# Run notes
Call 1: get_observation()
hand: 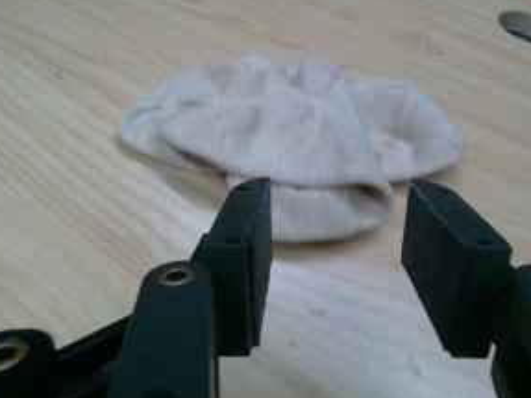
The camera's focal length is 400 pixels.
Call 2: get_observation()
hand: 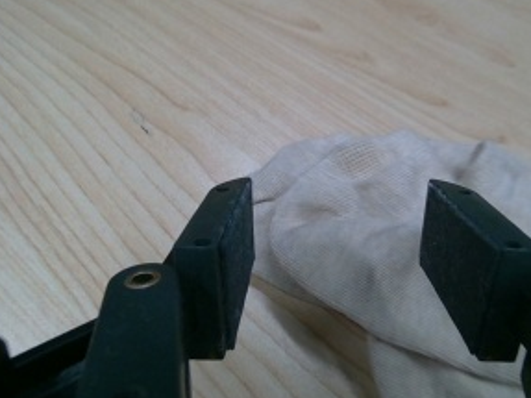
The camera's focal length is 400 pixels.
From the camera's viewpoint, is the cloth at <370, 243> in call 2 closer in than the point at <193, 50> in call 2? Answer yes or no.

yes

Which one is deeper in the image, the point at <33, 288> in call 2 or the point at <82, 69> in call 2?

the point at <82, 69> in call 2

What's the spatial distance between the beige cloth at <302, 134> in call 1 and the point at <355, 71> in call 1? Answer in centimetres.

9.5 cm

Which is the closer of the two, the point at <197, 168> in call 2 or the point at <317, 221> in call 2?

the point at <317, 221> in call 2

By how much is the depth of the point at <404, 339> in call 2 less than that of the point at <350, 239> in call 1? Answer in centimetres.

5.8 cm

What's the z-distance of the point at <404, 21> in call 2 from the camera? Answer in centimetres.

23.5 cm

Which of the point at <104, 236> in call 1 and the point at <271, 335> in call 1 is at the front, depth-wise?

the point at <271, 335> in call 1

